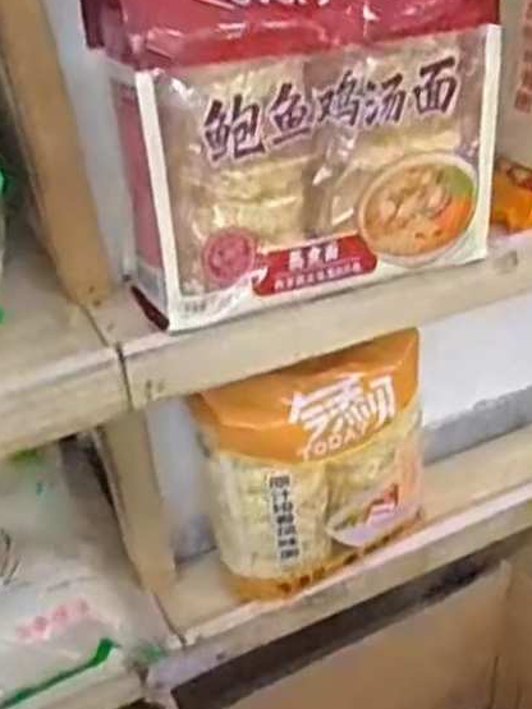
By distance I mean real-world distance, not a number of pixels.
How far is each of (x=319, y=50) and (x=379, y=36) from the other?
0.035 meters

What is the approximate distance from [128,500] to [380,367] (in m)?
0.212

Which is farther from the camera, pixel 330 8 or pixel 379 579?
pixel 379 579

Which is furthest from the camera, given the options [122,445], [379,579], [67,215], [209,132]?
[379,579]

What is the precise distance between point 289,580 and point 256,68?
0.379 metres

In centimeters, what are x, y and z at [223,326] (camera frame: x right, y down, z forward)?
(-2.5, -1.5, 52.0)

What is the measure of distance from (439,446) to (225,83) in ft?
1.489

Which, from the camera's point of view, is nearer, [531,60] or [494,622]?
[531,60]

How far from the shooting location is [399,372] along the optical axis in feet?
2.079

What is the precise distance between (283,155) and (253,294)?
0.078 m

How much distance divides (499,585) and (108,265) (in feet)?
1.515

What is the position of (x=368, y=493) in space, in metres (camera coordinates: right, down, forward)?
(0.081, 0.110, 0.667)

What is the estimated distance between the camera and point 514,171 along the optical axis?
612 millimetres

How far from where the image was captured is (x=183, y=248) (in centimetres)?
49.3

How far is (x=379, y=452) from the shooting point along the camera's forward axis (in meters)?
0.648

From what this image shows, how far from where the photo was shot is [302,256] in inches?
20.17

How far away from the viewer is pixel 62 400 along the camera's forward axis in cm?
49.6

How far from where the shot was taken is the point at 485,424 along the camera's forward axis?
832mm

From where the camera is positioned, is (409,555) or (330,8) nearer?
(330,8)

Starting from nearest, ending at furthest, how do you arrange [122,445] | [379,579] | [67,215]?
[67,215] → [122,445] → [379,579]

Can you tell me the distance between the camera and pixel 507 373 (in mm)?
896

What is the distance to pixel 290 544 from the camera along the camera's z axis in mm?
641

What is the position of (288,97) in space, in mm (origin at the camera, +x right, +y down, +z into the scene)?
(12, -131, 472)
